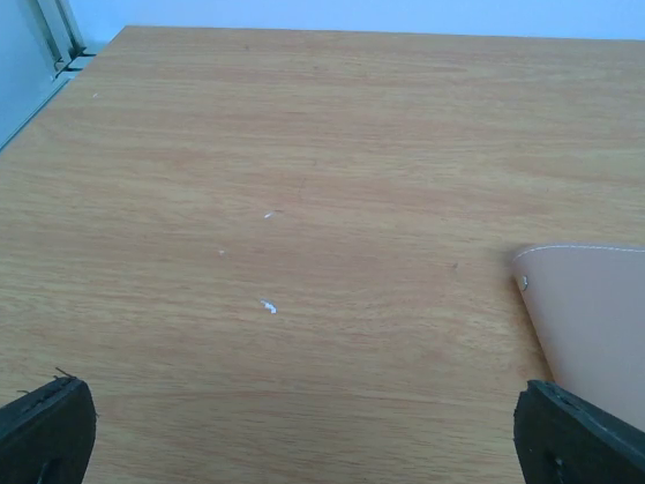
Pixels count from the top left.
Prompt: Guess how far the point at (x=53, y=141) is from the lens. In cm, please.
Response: About 29.8 cm.

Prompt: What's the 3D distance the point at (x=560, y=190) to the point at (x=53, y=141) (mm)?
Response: About 322 mm.

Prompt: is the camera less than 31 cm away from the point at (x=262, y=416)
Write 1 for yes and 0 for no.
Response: 1

